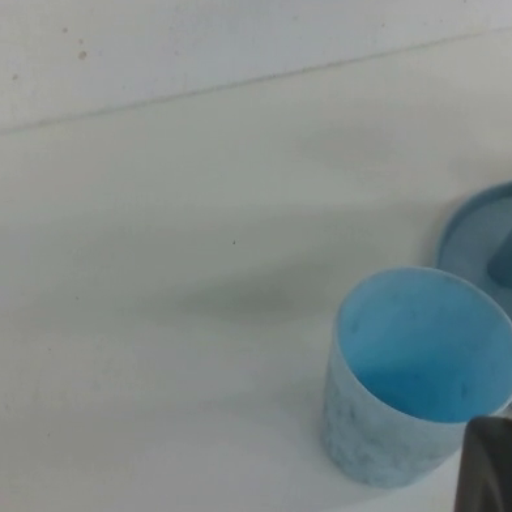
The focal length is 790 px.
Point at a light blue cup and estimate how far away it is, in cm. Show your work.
Pixel: (421, 370)
Opposite edges: (323, 441), (488, 297)
Apparent span = √((488 − 323)² + (441 − 297)²) = 219 px
True span ≈ 10.8 cm
Depth = focal length × true span ÷ apparent span = 790 × 10.8 ÷ 219 = 39.0 cm
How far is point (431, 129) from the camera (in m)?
0.58
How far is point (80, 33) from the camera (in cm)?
51.0
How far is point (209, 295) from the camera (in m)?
0.47
